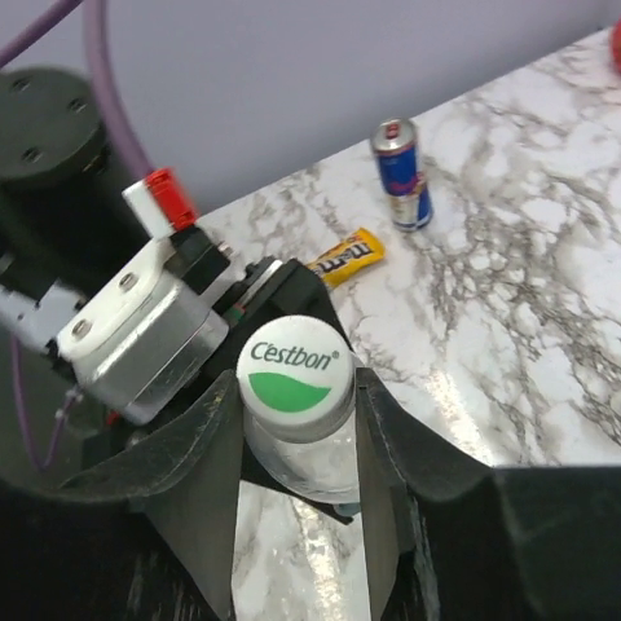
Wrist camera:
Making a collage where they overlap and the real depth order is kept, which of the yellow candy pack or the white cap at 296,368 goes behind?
the yellow candy pack
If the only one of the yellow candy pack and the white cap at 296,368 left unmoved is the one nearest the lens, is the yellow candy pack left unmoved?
no
